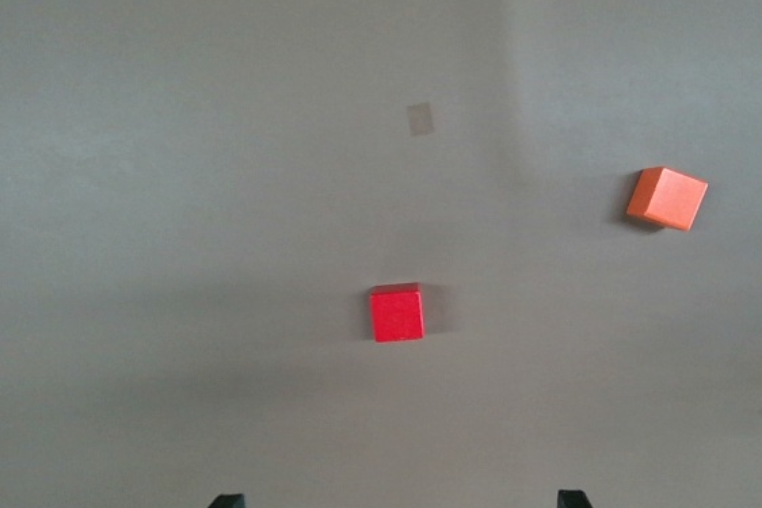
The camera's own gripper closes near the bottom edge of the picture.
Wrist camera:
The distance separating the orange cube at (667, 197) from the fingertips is 438 millimetres.
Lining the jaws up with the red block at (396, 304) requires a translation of 31 millimetres to the left and 31 millimetres up.
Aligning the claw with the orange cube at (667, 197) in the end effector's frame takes 228 millimetres to the right and 134 millimetres up.
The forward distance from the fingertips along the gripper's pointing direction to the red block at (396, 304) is 353 millimetres.
